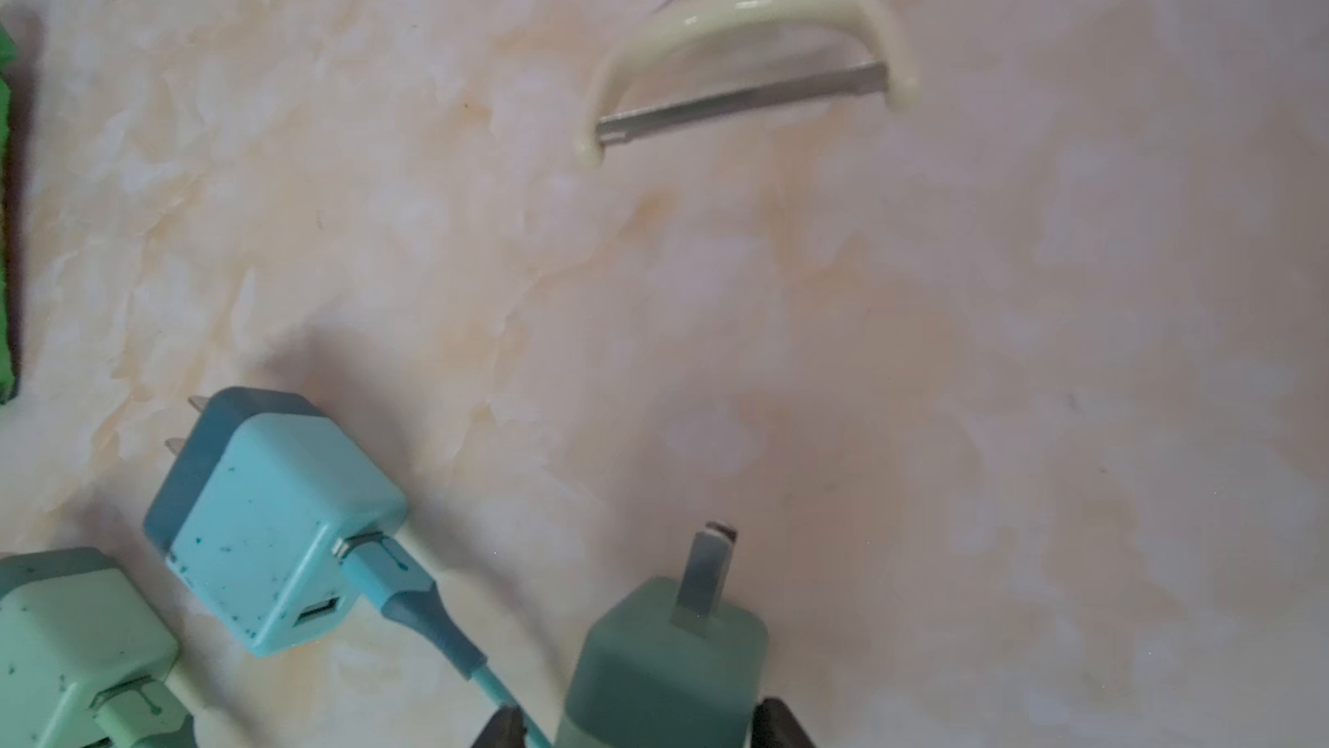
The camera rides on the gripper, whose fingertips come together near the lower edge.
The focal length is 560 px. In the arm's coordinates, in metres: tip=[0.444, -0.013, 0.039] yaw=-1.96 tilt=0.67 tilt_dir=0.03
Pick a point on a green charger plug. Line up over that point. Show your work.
Green charger plug: pixel (662, 700)
Spot straight below the gripper: (630, 733)
Offset right in the picture ≈ 0.010 m
Offset up in the picture ≈ 0.010 m
Picture right, in the arm's axes = (cos(yaw), sin(yaw)) = (cos(-1.96), sin(-1.96)) = (-0.379, -0.925)
Picture up, in the arm's axes = (-sin(yaw), cos(yaw)) = (0.925, -0.379)
Move = offset right × picture right + offset up × picture up = 0.010 × (-0.379, -0.925) + 0.010 × (0.925, -0.379) = (0.005, -0.013) m
New position = tip + move = (0.444, -0.013) + (0.005, -0.013) = (0.449, -0.026) m
Distance to move = √(0.005² + (-0.013)²) = 0.014 m
Lined up to begin with (within 0.02 m)? 0.014 < 0.02, so yes
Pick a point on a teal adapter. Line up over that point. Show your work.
Teal adapter: pixel (276, 514)
Spot straight below the gripper: (630, 733)
Offset right in the picture ≈ -0.078 m
Offset up in the picture ≈ 0.034 m
Picture right, in the arm's axes = (cos(yaw), sin(yaw)) = (cos(-1.96), sin(-1.96)) = (-0.379, -0.925)
Picture up, in the arm's axes = (-sin(yaw), cos(yaw)) = (0.925, -0.379)
Move = offset right × picture right + offset up × picture up = -0.078 × (-0.379, -0.925) + 0.034 × (0.925, -0.379) = (0.061, 0.059) m
New position = tip + move = (0.444, -0.013) + (0.061, 0.059) = (0.505, 0.046) m
Distance to move = √(0.061² + 0.059²) = 0.085 m
Lined up to begin with (within 0.02 m)? 0.085 ≥ 0.02, so no
